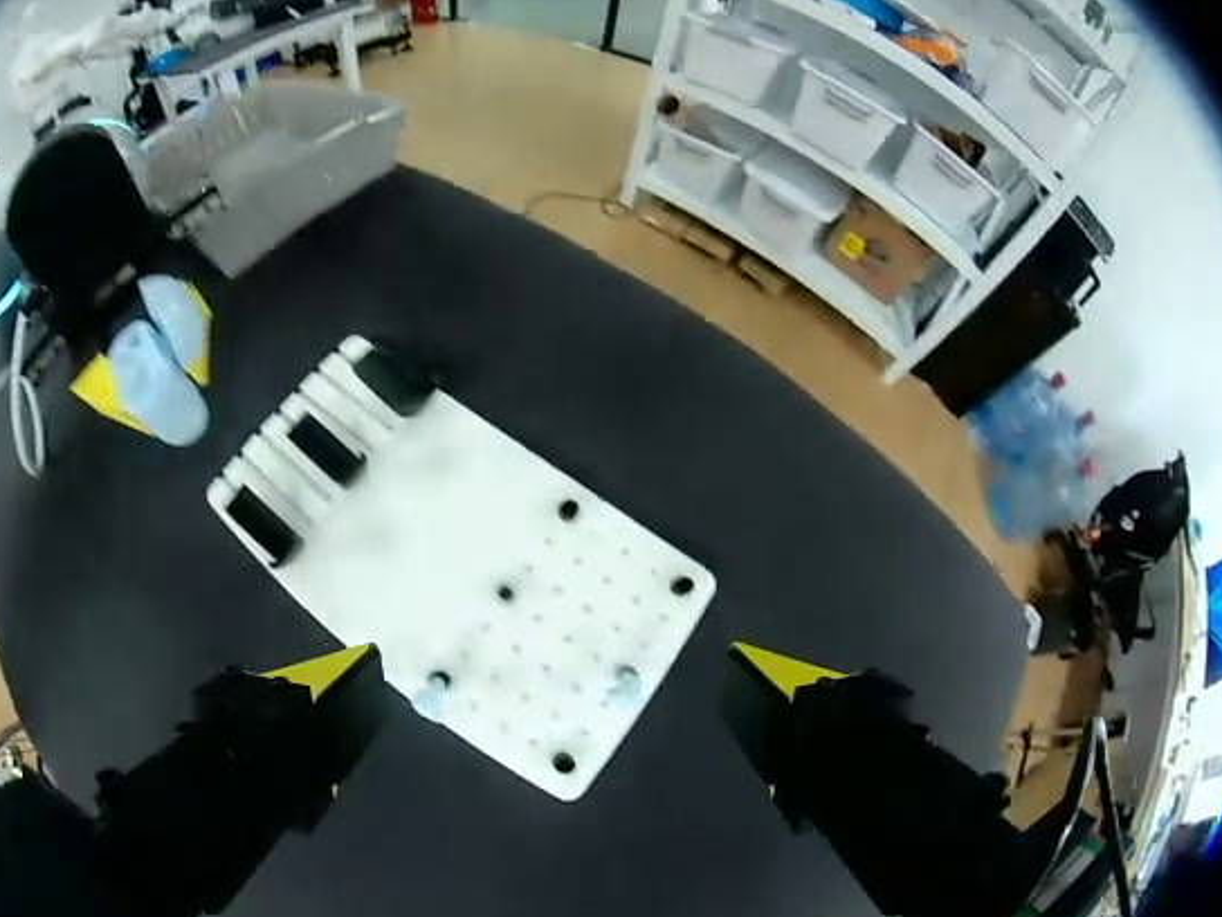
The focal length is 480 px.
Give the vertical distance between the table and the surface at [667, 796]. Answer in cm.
about 0.0 centimetres
